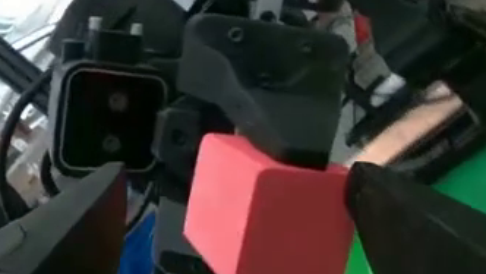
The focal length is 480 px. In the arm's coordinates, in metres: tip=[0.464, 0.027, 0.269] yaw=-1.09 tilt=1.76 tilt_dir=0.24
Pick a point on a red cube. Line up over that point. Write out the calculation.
Red cube: at (267, 210)
Spot straight below the gripper: (239, 180)
Error right in the picture ≈ -0.001 m
Error up in the picture ≈ -0.006 m
Picture right, in the arm's axes = (cos(yaw), sin(yaw)) = (cos(-1.09), sin(-1.09)) = (0.462, -0.887)
Picture up, in the arm's axes = (-sin(yaw), cos(yaw)) = (0.887, 0.462)
Move = error right * picture right + error up * picture up = -0.001 * (0.462, -0.887) + (-0.006) * (0.887, 0.462) = (-0.006, -0.002) m
Target = tip + move = (0.464, 0.027) + (-0.006, -0.002) = (0.458, 0.025) m
Length of the move = sqrt((-0.006)^2 + (-0.002)^2) = 0.006 m
Lined up already (within 0.02 m)? 0.006 < 0.02, so yes
